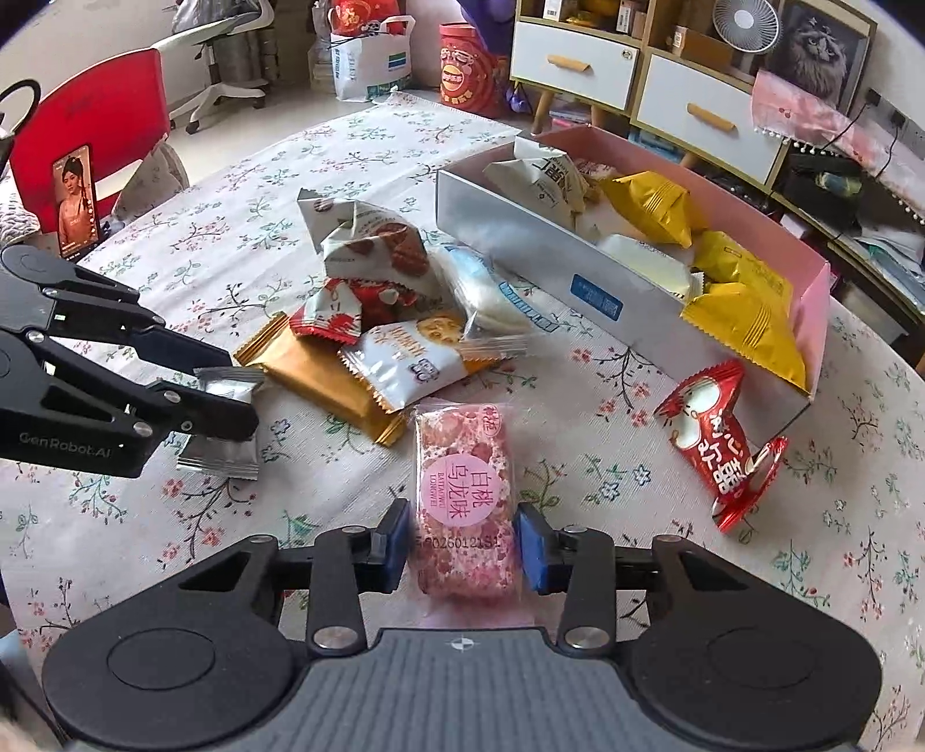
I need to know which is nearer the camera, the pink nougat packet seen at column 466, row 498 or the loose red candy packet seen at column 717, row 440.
The pink nougat packet.
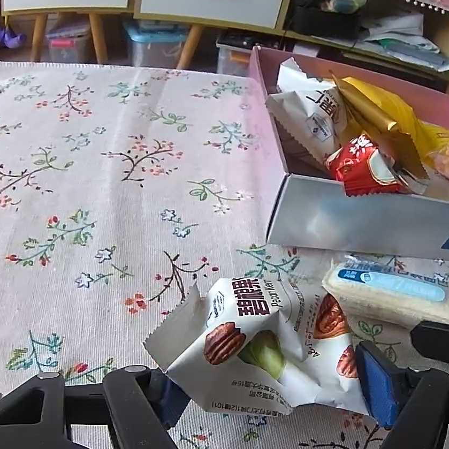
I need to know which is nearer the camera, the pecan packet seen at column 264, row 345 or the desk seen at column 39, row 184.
The pecan packet.
